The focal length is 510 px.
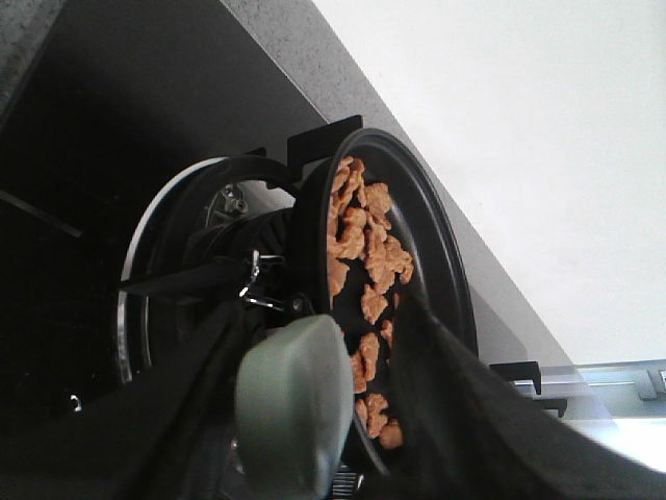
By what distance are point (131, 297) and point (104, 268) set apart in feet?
0.054

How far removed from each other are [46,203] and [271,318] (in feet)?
0.304

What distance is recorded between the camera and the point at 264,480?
0.299 ft

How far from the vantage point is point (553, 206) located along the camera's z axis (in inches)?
24.67

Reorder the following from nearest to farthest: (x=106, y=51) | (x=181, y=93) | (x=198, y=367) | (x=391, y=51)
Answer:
(x=198, y=367) < (x=106, y=51) < (x=181, y=93) < (x=391, y=51)

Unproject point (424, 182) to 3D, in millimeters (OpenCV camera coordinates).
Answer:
(52, -25, 292)

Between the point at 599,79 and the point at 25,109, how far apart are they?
438mm

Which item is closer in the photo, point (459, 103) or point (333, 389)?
point (333, 389)

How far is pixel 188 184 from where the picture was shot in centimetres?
23.1

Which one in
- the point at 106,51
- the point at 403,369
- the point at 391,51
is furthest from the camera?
the point at 391,51

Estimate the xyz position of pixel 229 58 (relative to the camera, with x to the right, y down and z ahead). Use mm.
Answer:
(-62, -100, 304)

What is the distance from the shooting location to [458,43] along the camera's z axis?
43.1cm

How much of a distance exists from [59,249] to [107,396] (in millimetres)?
132

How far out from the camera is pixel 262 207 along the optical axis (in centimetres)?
27.3

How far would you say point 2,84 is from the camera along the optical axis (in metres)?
0.188

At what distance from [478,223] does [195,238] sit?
52.6cm

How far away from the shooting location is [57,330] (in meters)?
0.182

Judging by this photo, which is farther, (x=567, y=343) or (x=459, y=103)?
(x=567, y=343)

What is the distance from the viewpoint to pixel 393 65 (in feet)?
1.510

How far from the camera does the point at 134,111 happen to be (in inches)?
9.24

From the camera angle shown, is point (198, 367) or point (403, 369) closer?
point (198, 367)

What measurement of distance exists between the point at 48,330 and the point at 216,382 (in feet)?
0.378

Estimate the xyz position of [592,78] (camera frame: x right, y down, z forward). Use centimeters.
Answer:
(22.5, -12.9, 44.7)
